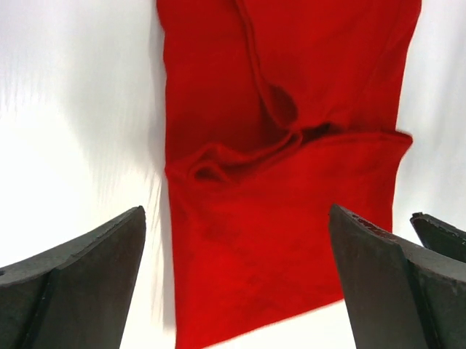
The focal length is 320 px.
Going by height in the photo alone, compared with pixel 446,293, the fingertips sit higher.
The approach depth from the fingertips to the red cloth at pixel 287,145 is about 10.1cm.
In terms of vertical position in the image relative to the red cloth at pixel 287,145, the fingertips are further down.
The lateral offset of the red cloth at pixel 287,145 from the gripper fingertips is 3.9cm to the right.
